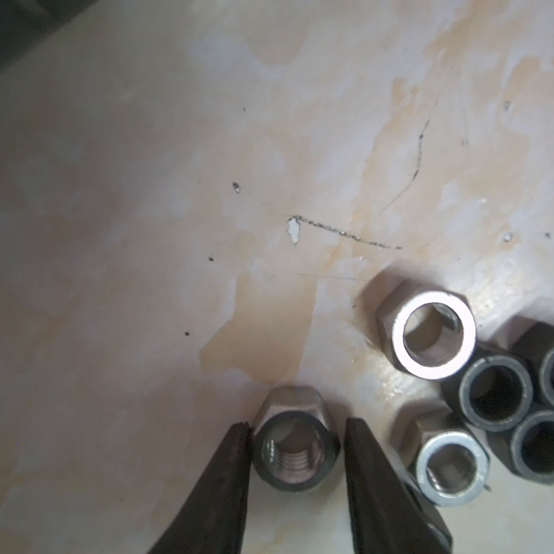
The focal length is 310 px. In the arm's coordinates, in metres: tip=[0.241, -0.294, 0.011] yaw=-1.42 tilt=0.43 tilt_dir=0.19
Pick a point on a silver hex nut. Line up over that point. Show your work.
Silver hex nut: pixel (295, 445)
Where the gripper would land: (292, 436)
Error right in the image ~ 0.002 m
Error up in the image ~ -0.003 m
Image right, in the arm's axes = (cos(yaw), sin(yaw)) = (cos(-1.42), sin(-1.42)) = (0.150, -0.989)
Image up, in the arm's axes = (-sin(yaw), cos(yaw)) = (0.989, 0.150)
Move = error right * image right + error up * image up = 0.002 * (0.150, -0.989) + (-0.003) * (0.989, 0.150) = (-0.003, -0.002) m
Goal = tip + move = (0.241, -0.294) + (-0.003, -0.002) = (0.238, -0.296) m
Length of the move = sqrt((-0.003)**2 + (-0.002)**2) = 0.004 m
Lined up already (within 0.02 m)? 0.004 < 0.02, so yes
